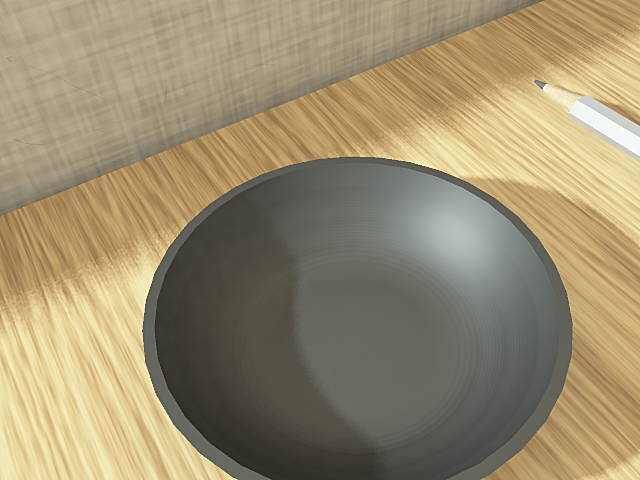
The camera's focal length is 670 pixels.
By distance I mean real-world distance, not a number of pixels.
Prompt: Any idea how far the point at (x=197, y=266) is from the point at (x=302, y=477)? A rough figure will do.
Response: 3 in.

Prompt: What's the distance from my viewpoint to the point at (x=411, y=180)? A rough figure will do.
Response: 8 in.

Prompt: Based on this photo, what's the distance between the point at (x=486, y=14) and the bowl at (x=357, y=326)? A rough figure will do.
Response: 7 in.

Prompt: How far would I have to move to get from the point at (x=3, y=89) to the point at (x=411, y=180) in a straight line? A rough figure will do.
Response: 5 in.

